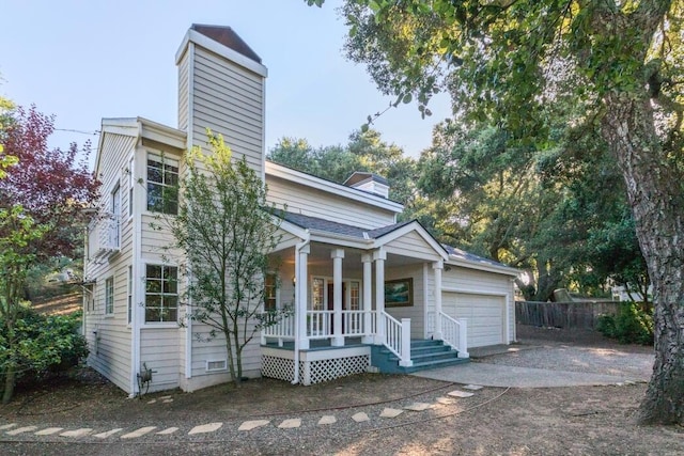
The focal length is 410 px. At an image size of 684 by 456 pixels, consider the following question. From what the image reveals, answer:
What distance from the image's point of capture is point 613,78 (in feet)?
13.4

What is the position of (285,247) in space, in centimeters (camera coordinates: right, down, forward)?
(-123, 42, 895)

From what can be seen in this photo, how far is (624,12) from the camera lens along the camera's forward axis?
5273 mm

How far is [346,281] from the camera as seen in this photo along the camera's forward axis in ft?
40.1

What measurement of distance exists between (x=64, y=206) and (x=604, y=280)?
17.8 meters

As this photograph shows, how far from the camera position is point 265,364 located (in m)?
9.10

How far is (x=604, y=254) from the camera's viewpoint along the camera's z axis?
14586mm

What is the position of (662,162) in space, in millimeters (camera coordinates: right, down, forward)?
(3951, -805, 5059)

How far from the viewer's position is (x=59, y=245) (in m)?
9.07

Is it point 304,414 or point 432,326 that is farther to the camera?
point 432,326

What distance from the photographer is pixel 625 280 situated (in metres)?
14.9

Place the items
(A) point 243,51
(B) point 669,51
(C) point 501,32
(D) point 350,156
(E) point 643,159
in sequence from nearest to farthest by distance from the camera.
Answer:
(C) point 501,32 < (E) point 643,159 < (B) point 669,51 < (A) point 243,51 < (D) point 350,156

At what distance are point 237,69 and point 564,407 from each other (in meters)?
9.13

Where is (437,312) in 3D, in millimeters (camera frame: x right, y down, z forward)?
(2486, 2194, 10648)

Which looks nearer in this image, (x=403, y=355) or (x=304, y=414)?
(x=304, y=414)

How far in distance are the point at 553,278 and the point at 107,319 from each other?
67.0ft

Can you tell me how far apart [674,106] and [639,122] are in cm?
359

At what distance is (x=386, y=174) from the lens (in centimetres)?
2892

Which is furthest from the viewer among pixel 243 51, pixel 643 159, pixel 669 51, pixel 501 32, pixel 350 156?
pixel 350 156

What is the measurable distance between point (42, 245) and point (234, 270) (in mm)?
4430

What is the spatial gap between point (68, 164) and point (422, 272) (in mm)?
9032

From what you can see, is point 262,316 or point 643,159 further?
point 262,316

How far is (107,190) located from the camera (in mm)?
11281
